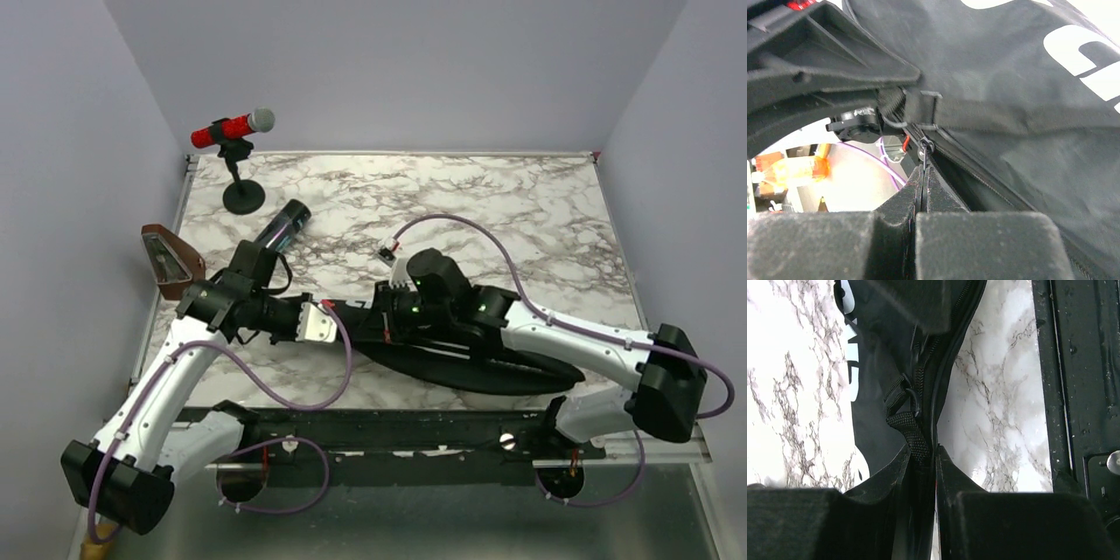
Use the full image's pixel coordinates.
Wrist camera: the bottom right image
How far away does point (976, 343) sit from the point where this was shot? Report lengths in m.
approx. 0.293 m
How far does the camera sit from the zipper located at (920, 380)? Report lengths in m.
approx. 0.126 m
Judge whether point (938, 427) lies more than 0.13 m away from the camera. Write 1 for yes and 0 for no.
1
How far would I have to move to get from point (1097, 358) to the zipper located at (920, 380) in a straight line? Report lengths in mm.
approx. 241 mm
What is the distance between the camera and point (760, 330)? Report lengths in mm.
approx. 383 mm
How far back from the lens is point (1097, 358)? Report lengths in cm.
approx. 25.9 cm
